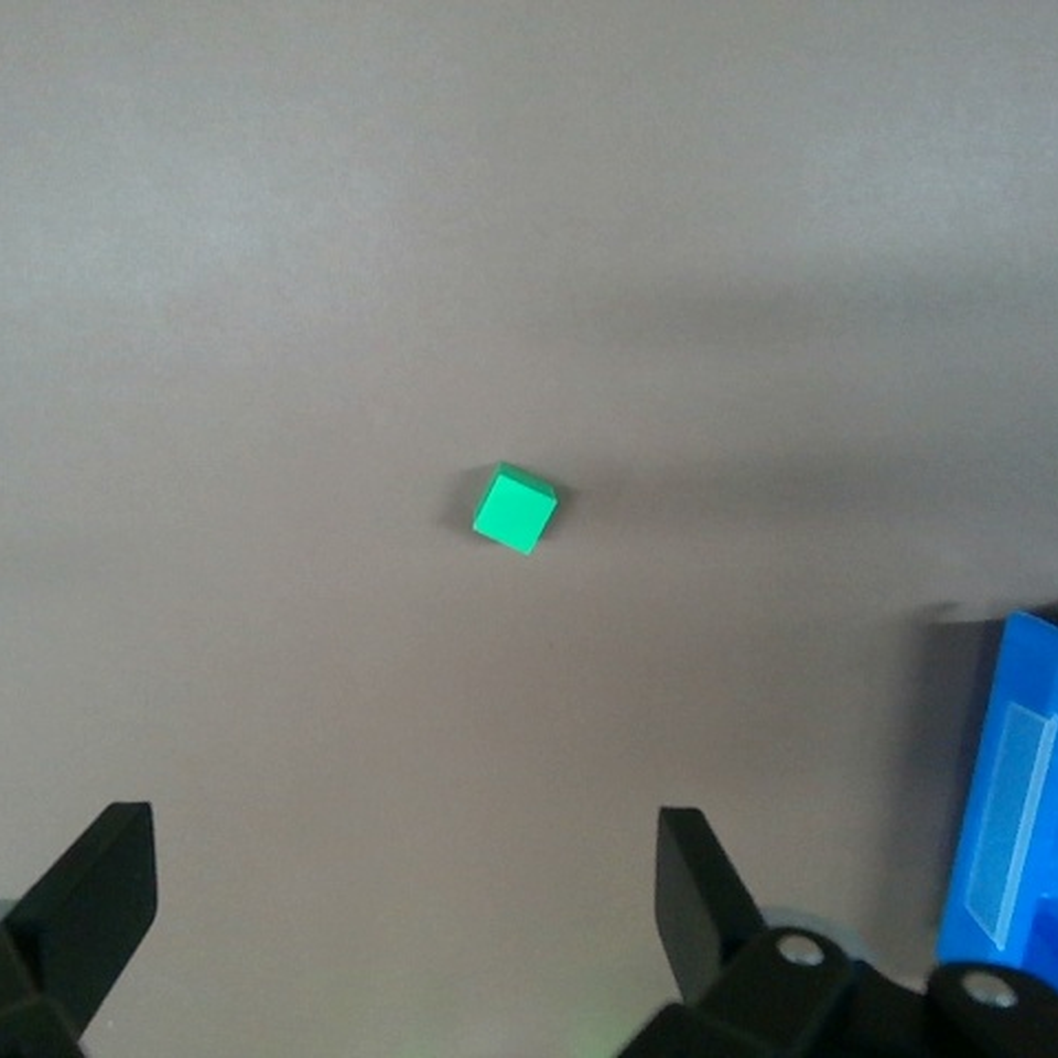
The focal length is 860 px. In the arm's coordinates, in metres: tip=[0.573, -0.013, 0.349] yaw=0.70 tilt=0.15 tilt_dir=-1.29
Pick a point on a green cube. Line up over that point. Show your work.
Green cube: pixel (512, 510)
Where the gripper would land: (477, 521)
Gap right in the image: about 0.019 m
Gap up in the image: about 0.006 m
Image right, in the arm's axes = (cos(yaw), sin(yaw)) = (cos(0.70), sin(0.70)) = (0.765, 0.644)
Image up, in the arm's axes = (-sin(yaw), cos(yaw)) = (-0.644, 0.765)
Move = gap right * image right + gap up * image up = 0.019 * (0.765, 0.644) + 0.006 * (-0.644, 0.765) = (0.011, 0.017) m
New position = tip + move = (0.573, -0.013) + (0.011, 0.017) = (0.584, 0.004) m
Distance to move = sqrt(0.011^2 + 0.017^2) = 0.02025 m
Lined up before the move (within 0.02 m)? 0.02025 >= 0.02, so no
